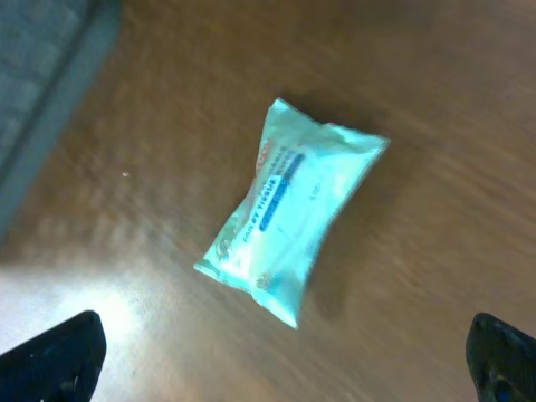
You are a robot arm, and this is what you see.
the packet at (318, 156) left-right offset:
Right by 2.0 cm
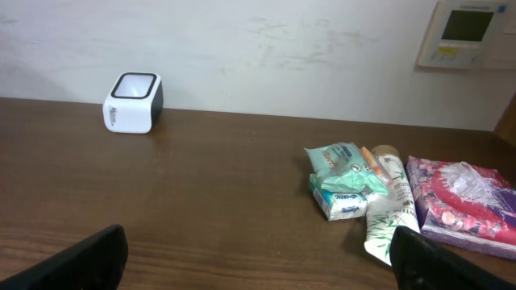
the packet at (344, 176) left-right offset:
Right by 11.1 cm
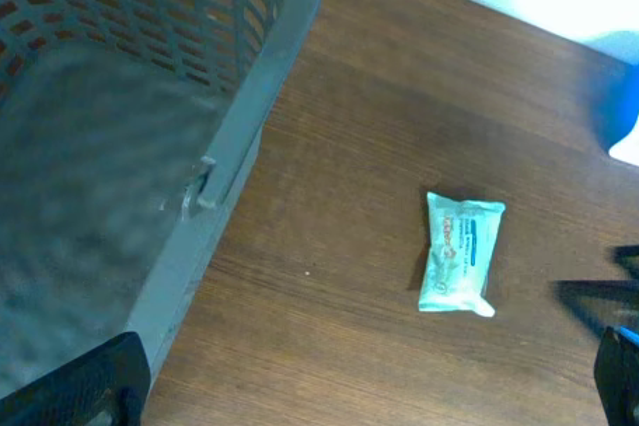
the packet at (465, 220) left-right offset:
Right by 9.8 cm
